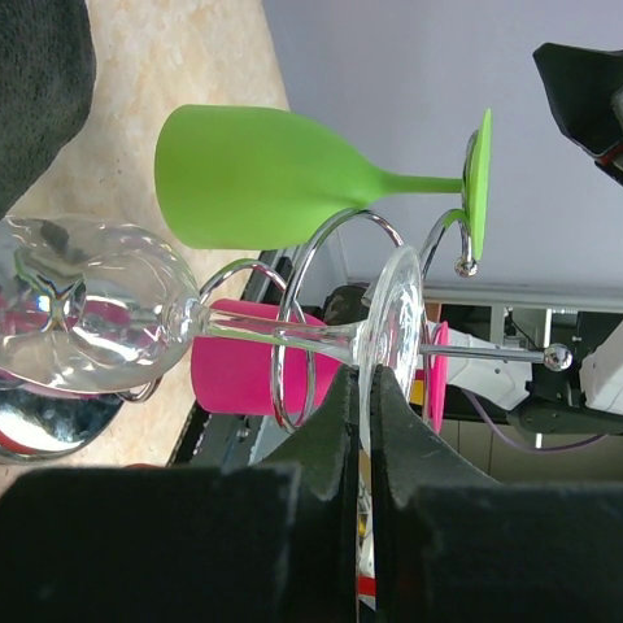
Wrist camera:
* **lateral move to align with the stem at pixel column 293, row 338:** Left: 3.0 centimeters.
* **the stem at pixel column 293, row 338 ahead of fingertips along the tool axis:** 4.4 centimeters.
